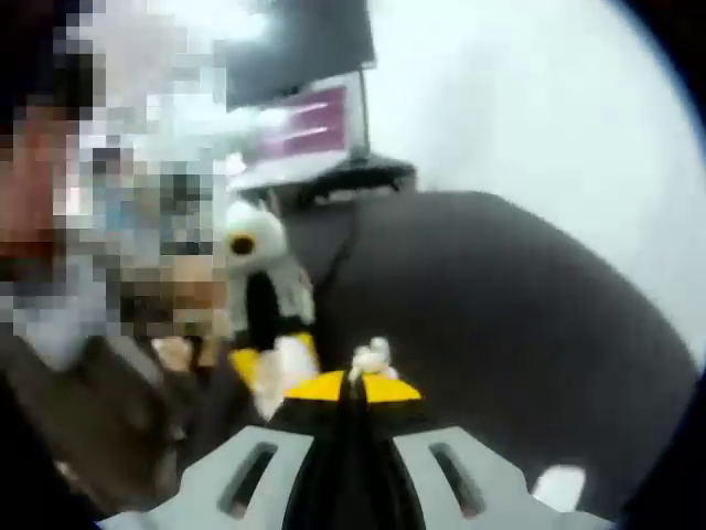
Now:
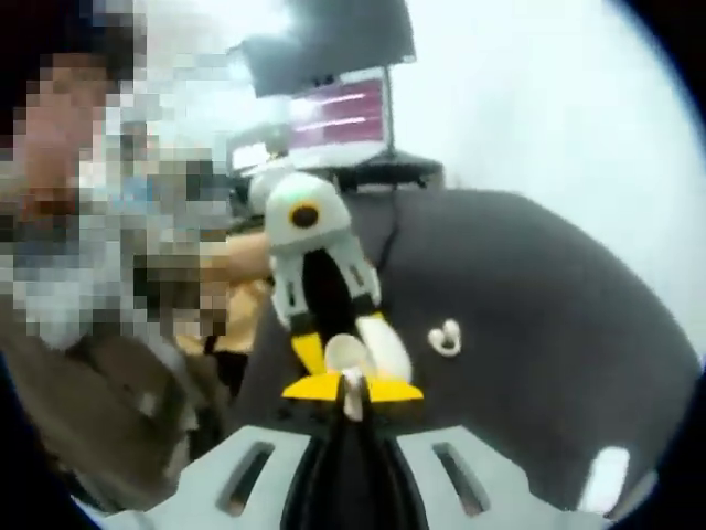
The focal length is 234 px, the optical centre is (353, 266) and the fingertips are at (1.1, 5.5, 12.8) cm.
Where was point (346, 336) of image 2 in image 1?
[275, 353]
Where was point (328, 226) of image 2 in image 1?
[264, 253]
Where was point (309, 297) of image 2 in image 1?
[253, 316]
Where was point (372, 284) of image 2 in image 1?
[303, 304]
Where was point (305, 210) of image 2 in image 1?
[241, 240]
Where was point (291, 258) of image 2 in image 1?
[237, 281]
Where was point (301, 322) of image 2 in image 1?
[243, 339]
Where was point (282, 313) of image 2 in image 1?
[231, 330]
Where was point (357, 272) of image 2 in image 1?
[292, 293]
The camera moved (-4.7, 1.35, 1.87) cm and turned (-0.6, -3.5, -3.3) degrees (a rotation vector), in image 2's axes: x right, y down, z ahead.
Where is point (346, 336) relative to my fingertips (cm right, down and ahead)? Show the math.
In image 1: (275, 353)
Lens distortion: too large to triangulate
Depth by eye ≈ 15.8 cm
Right of the camera ≈ -0.4 cm
Down from the camera ≈ 4.9 cm
From the fingertips = (right, down, depth) - fingertips = (-0.4, 4.9, 15.8) - (1.1, 5.5, 12.8) = (-1.5, -0.6, 3.0) cm
Between the fingers? no
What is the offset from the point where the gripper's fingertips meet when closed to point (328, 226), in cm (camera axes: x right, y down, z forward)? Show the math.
In image 1: (264, 253)
Lens distortion: too large to triangulate
Depth by eye ≈ 19.3 cm
Right of the camera = (x - centre x) · depth / focal length = (328 - 353) · 19.3 / 234 = -2.1 cm
Down from the camera = (y - centre y) · depth / focal length = (226 - 266) · 19.3 / 234 = -3.3 cm
From the fingertips = (right, down, depth) - fingertips = (-2.1, -3.3, 19.3) - (1.1, 5.5, 12.8) = (-3.2, -8.8, 6.5) cm
Between the fingers? no
